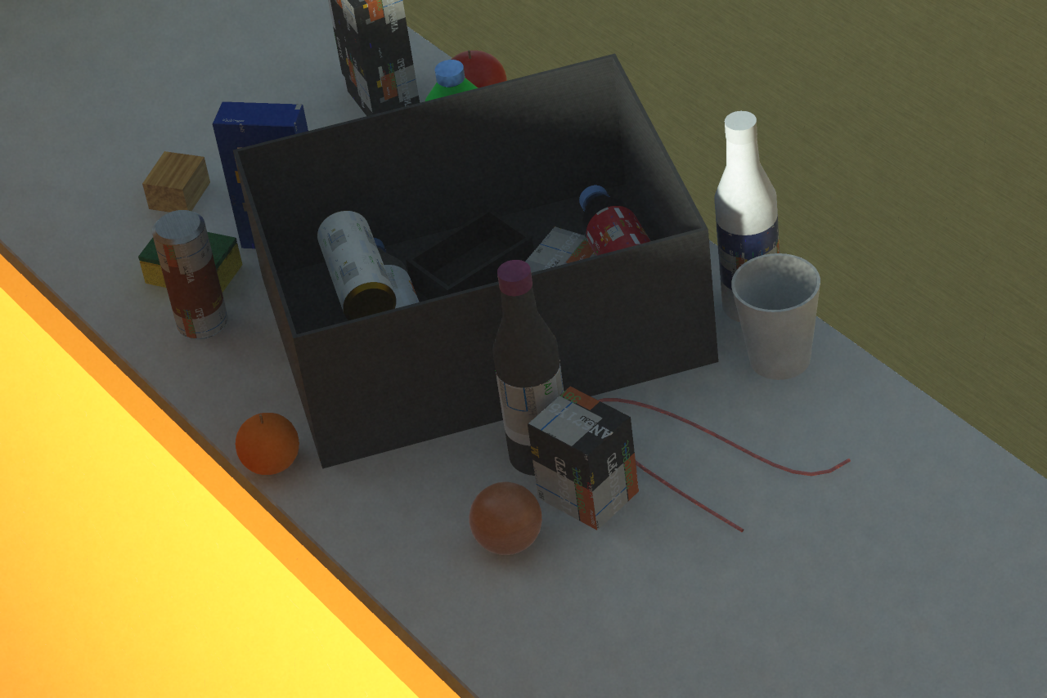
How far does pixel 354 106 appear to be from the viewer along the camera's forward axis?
2941 mm

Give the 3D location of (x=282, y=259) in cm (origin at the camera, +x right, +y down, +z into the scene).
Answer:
(-25.0, -9.3, 272.5)

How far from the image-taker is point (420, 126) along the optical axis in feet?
8.737

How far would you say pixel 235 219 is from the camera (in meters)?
2.751

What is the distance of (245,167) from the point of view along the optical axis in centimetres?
263.8

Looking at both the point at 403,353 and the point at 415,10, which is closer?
the point at 403,353

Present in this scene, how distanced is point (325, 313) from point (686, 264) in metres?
0.413

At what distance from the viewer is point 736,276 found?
2.511 metres

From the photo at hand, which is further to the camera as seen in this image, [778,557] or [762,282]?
[762,282]

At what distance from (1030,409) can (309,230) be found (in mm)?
1335

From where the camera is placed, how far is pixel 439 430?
2.529m

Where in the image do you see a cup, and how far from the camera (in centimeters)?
[777, 312], 246.7 centimeters

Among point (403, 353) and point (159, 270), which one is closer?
point (403, 353)

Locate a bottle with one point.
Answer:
(743,206)

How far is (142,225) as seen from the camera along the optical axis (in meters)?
2.825

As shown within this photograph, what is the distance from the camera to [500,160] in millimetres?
2719

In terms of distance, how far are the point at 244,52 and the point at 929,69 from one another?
5.098 ft

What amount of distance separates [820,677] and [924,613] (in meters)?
0.117

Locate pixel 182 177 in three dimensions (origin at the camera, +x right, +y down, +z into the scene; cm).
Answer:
(-36.5, -18.4, 282.0)
